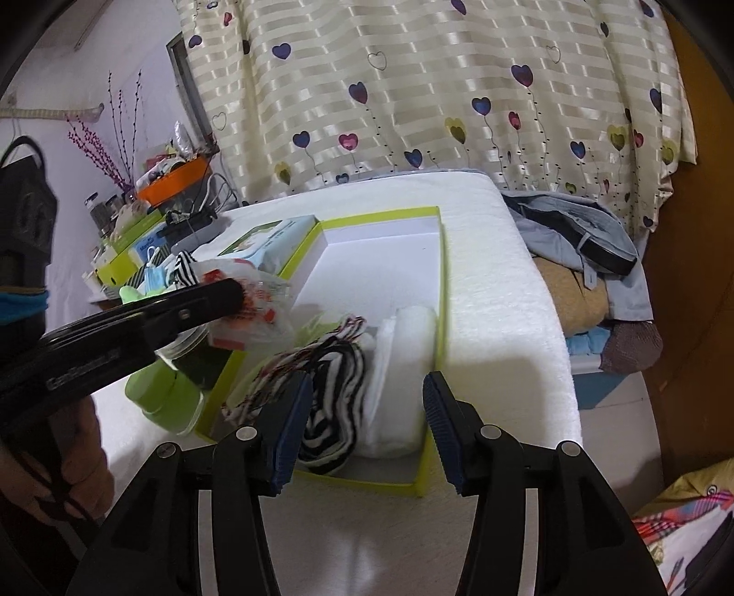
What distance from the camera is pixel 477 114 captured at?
20.38 inches

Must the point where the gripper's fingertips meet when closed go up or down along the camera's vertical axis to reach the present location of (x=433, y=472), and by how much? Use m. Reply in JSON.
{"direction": "down", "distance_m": 0.056}

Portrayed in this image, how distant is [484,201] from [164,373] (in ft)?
1.407

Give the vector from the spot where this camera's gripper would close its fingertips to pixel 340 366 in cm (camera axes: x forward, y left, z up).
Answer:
(2.0, 1.5, 0.4)

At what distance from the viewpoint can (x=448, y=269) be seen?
10.40 inches

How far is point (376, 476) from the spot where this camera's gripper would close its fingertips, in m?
0.061

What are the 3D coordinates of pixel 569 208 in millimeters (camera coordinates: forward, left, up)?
(468, -442, 214)

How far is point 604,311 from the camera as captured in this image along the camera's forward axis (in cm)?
41.5

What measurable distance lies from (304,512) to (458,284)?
8.54 inches

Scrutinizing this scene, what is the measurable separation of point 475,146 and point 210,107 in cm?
70.8

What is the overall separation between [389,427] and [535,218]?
60.0 cm

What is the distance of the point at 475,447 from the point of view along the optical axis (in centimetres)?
7.1

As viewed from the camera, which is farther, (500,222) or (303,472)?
(500,222)

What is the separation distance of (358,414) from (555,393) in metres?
0.126

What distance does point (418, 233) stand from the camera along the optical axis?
0.323 metres

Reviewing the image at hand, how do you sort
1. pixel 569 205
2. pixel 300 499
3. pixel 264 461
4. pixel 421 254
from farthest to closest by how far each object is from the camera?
pixel 569 205, pixel 421 254, pixel 300 499, pixel 264 461

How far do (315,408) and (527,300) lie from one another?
0.603ft

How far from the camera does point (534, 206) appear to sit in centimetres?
52.1

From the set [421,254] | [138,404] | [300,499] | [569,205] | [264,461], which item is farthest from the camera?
[569,205]

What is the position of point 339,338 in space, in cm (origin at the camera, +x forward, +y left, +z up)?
(18.0, 1.7, -2.0)

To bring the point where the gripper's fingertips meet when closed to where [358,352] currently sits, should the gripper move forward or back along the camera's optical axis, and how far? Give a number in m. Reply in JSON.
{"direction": "forward", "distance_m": 0.027}

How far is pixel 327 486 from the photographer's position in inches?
5.65

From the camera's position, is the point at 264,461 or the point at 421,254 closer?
the point at 264,461

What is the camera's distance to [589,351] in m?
0.471

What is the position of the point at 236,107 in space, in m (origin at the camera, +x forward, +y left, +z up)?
(0.547, 0.338, 0.524)

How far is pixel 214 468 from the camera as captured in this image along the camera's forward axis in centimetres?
5.8
